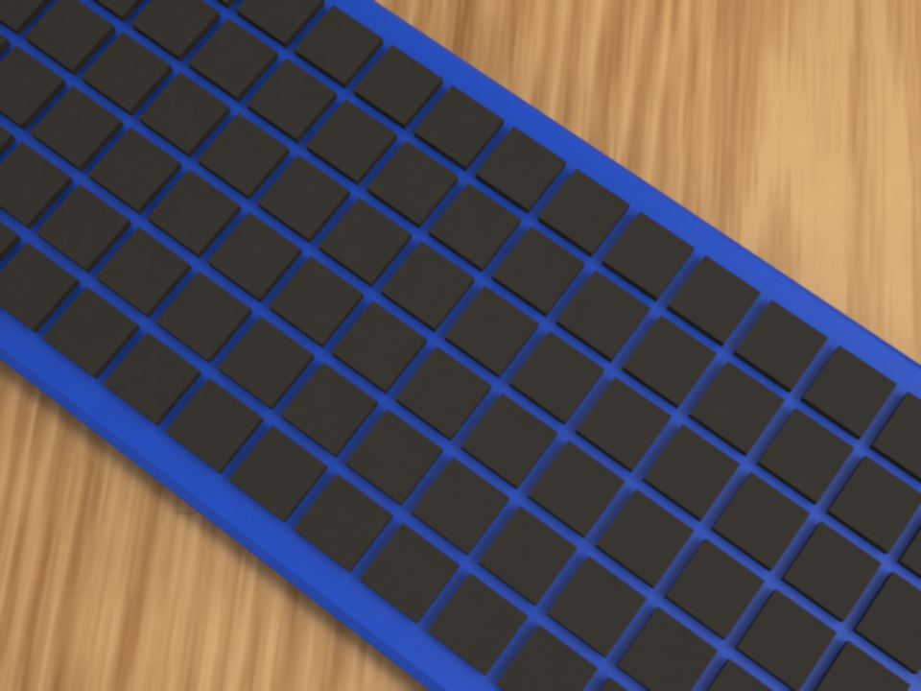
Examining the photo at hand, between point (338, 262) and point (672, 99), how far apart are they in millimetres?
101

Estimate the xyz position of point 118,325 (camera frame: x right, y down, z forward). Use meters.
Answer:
(-0.081, -0.005, 0.321)

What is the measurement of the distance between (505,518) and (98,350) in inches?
4.06

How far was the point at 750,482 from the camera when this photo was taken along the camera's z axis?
311 millimetres

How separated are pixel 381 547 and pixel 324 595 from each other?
0.017 meters

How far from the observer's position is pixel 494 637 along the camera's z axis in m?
0.300

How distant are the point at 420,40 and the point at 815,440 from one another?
5.52 inches

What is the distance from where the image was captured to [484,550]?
309 millimetres

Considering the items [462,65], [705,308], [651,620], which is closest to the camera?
[651,620]

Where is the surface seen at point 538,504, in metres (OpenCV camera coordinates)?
(0.018, 0.036, 0.311)

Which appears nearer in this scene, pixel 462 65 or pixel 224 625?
pixel 224 625

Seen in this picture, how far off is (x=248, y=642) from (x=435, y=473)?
0.059 meters

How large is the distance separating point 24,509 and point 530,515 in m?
0.122

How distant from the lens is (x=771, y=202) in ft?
1.147

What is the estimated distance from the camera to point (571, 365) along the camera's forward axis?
31.9 cm

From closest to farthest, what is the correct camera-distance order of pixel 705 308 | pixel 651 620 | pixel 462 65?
pixel 651 620, pixel 705 308, pixel 462 65

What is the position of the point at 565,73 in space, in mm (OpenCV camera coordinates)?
(28, -72, 360)

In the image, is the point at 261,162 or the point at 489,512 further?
the point at 261,162

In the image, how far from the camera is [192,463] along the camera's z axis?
315 millimetres

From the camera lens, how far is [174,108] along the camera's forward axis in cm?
33.8

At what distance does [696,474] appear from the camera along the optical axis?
0.311 meters

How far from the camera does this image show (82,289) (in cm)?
32.7
